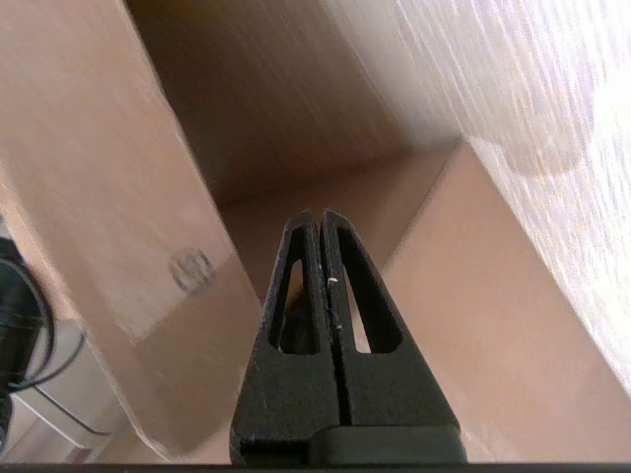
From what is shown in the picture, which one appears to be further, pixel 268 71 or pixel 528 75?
pixel 268 71

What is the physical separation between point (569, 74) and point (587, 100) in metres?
0.011

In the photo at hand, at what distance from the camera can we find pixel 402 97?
0.594ft

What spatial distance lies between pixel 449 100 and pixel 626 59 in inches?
2.18

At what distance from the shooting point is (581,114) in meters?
0.149

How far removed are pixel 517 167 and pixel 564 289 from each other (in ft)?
0.236

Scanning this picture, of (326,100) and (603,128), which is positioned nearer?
(603,128)

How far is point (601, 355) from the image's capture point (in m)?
0.224

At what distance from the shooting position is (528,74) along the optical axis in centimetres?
14.7

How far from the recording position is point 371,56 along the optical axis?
0.571ft

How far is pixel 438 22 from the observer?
0.489 ft

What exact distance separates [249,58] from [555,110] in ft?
0.455

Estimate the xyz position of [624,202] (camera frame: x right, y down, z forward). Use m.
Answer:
(0.114, -0.013, 0.166)

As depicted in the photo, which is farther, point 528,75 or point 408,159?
point 408,159

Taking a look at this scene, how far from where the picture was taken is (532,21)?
134mm

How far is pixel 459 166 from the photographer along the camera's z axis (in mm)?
173

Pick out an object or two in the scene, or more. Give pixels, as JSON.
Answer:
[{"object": "side wall", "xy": [485, 316]}]

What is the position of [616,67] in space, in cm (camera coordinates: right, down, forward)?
(8.9, -5.0, 13.3)
